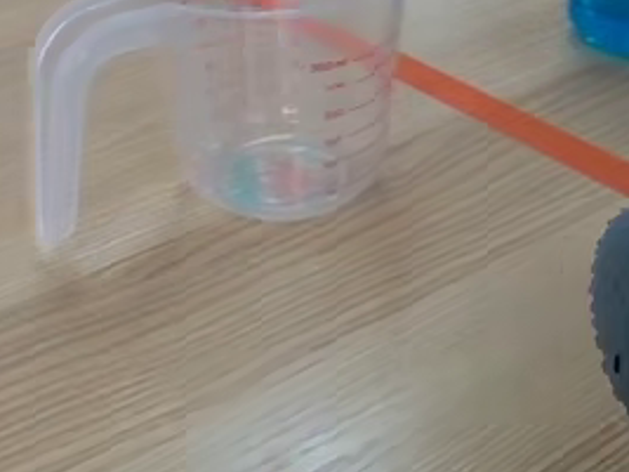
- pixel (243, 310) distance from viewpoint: 12 inches.
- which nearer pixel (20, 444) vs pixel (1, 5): Pixel (20, 444).
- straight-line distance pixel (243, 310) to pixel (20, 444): 3 inches.
